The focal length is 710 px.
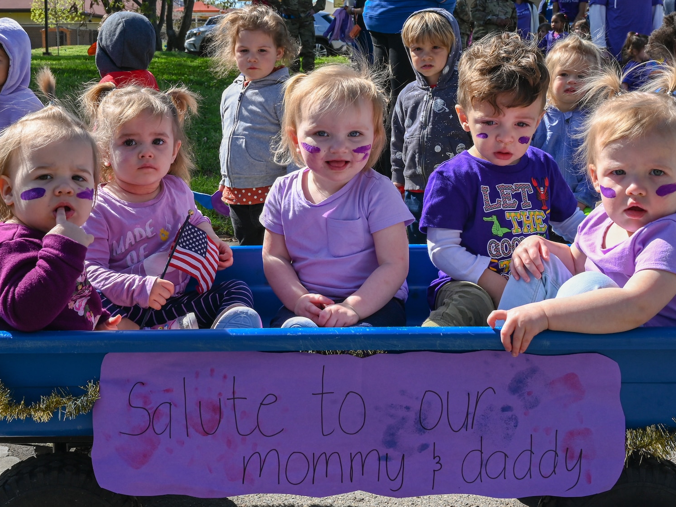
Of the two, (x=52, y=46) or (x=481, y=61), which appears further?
(x=52, y=46)

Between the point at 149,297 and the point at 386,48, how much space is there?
10.8ft

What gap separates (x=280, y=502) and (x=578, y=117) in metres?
2.65

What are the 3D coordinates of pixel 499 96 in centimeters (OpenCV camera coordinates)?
(54, -52, 238)

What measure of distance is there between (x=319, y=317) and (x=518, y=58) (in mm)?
1109

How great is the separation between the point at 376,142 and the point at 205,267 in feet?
2.40

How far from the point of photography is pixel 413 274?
110 inches

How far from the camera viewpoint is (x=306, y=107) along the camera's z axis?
2.33 meters

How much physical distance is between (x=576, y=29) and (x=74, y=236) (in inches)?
250

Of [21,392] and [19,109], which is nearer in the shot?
[21,392]

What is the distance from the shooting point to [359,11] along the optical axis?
725 cm

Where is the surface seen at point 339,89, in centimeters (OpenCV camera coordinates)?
(0, -53, 230)

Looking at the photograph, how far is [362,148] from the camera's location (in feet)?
7.71

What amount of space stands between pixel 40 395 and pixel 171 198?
1.06m

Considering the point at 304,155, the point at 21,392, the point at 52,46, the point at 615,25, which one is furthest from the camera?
the point at 52,46

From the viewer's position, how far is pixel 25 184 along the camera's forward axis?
185 centimetres

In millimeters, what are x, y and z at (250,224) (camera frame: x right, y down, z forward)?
(-502, -165, 4060)

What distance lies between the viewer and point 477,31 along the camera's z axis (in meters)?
6.98

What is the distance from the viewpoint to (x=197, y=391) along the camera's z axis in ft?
5.71

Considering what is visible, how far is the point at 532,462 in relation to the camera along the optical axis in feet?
5.92

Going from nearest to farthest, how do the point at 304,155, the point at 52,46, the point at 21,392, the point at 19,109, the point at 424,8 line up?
the point at 21,392 < the point at 304,155 < the point at 19,109 < the point at 424,8 < the point at 52,46

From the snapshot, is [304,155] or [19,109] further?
[19,109]

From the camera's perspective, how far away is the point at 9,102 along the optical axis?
12.3 ft
